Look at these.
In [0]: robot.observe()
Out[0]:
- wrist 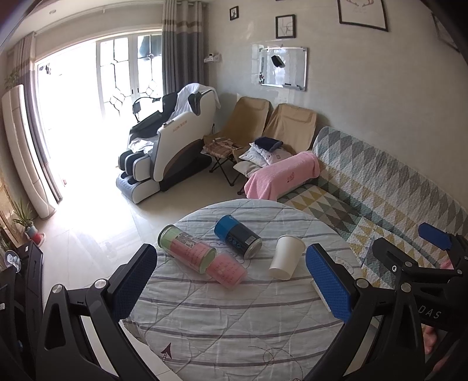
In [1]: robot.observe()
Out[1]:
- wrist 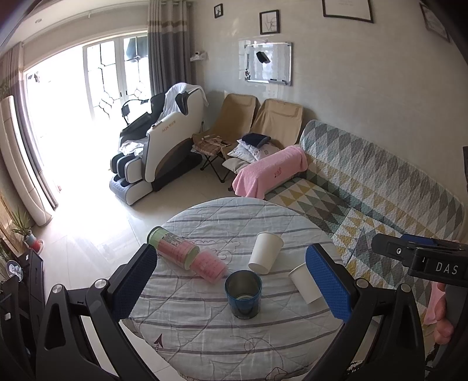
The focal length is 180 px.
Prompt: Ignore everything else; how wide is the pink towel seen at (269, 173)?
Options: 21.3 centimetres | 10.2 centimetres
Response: 21.3 centimetres

